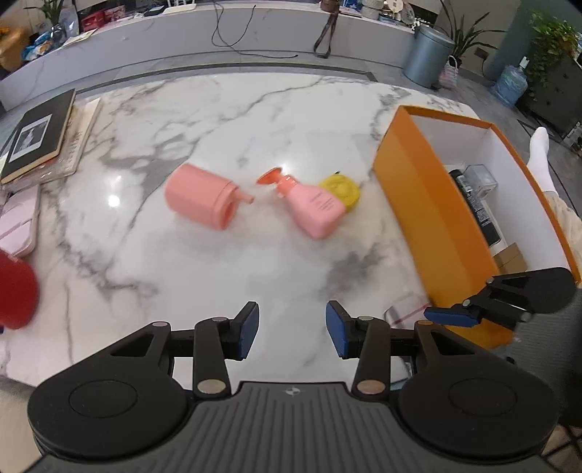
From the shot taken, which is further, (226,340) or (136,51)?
(136,51)

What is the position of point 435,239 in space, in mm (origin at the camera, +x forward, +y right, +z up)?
(271, 159, 4)

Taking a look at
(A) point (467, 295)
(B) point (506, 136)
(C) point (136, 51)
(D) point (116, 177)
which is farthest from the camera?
(B) point (506, 136)

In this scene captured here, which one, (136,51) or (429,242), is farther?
(136,51)

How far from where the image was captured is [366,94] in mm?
495

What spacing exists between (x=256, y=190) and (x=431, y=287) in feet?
0.81

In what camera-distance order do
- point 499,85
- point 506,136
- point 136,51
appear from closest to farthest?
point 136,51 → point 506,136 → point 499,85

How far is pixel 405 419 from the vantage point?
1.84 inches

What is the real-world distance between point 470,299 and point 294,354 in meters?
0.17

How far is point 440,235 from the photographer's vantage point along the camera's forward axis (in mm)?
262

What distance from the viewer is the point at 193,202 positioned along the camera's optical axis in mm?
269

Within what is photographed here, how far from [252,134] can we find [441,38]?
160.7 centimetres

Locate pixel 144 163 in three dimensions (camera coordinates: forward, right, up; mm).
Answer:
(343, -216, 116)

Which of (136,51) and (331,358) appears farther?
(136,51)

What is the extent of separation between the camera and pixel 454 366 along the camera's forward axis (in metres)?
0.06

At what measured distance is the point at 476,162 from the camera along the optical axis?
38.9 centimetres

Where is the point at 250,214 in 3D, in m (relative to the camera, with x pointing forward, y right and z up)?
(0.323, -0.051, 0.035)

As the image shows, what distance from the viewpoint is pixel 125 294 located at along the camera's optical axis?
256mm

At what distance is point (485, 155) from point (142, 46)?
1.80 m

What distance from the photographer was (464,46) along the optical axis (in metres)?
1.32

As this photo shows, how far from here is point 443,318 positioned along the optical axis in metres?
0.20

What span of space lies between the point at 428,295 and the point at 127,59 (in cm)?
192.2

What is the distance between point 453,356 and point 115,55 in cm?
197.9
